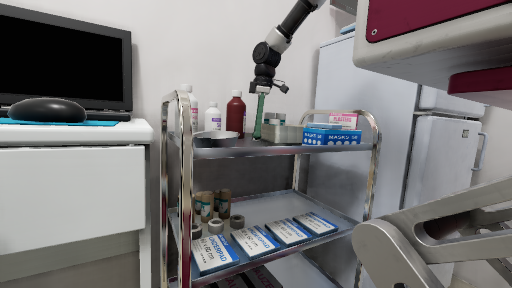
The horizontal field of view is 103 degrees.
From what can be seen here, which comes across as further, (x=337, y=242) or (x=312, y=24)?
(x=312, y=24)

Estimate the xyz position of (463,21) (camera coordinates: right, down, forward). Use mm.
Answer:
(115, -68, 115)

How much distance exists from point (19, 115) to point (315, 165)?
990mm

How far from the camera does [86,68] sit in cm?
58.6

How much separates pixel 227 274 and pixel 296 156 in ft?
2.137

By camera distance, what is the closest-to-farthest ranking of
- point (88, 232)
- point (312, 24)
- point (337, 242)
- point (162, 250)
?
point (88, 232) → point (162, 250) → point (337, 242) → point (312, 24)

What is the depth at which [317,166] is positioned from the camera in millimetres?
1029

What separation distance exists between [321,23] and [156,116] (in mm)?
898

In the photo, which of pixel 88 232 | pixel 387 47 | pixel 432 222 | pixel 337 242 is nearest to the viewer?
pixel 387 47

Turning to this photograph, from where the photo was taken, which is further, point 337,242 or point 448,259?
point 337,242

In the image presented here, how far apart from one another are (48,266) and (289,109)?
102.2cm

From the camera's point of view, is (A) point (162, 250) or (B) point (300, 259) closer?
(A) point (162, 250)

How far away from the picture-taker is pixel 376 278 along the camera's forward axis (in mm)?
216

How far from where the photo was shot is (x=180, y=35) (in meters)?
0.730

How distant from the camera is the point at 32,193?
0.924 ft

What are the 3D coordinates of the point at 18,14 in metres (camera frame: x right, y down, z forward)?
(-0.597, -0.325, 0.521)

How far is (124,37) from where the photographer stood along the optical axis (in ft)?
2.075

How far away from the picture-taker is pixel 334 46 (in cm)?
92.9

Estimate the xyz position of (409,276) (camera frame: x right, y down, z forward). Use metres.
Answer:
(0.141, 0.121, 0.190)

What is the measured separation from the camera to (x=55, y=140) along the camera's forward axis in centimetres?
28.8

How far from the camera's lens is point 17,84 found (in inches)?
20.44

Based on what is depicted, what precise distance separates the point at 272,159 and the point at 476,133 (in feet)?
2.754

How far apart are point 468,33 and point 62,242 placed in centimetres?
49.1
